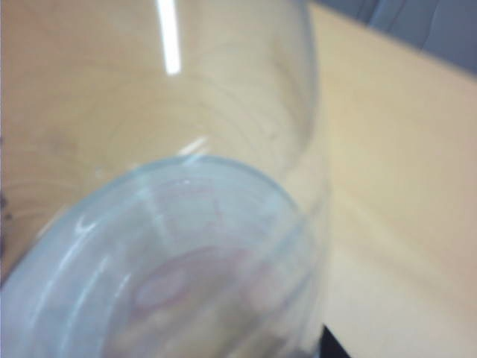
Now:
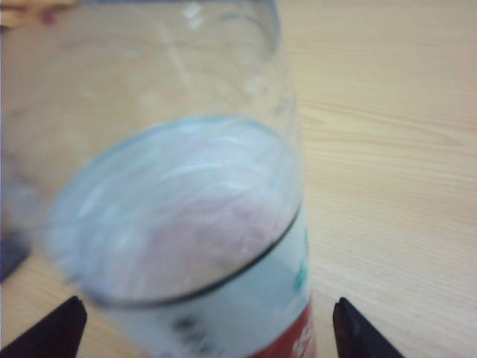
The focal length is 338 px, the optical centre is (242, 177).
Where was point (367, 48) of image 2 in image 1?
[423, 135]
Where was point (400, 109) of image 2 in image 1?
[446, 245]
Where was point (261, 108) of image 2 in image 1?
[301, 175]
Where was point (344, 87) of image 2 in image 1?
[394, 186]
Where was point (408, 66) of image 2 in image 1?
[461, 183]
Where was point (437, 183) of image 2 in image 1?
out of view
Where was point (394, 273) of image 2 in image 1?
out of view
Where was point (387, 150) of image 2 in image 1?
[427, 304]
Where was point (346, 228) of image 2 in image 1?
out of view
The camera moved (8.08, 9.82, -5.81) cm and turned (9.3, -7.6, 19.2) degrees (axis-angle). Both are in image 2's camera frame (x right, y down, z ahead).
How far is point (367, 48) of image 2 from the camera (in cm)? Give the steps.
Match in image 1: (423, 135)
Lens distortion: small
With the camera's turn undone = (423, 135) rotated by (-9.3, 7.6, -19.2) degrees = (463, 120)
Shift in x = 463 - 367 = 96 px
Pixels from centre = 463 - 242 = 221 px
Depth = (focal length * move right - pixels from centre * move ahead) / shift = (338 * 8.08 - 221 * (-5.81)) / 96 = (2731.04 - (-1284.01)) / 96 = 4015.05 / 96 = 41.8 cm
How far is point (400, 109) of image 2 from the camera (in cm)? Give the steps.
Match in image 1: (446, 245)
Lens distortion: small
With the camera's turn undone = (446, 245) rotated by (-9.3, 7.6, -19.2) degrees = (543, 223)
Shift in x = 543 - 400 = 143 px
Pixels from centre = 543 - 242 = 301 px
Depth = (focal length * move right - pixels from centre * move ahead) / shift = (338 * 8.08 - 301 * (-5.81)) / 143 = (2731.04 - (-1748.81)) / 143 = 4479.85 / 143 = 31.3 cm
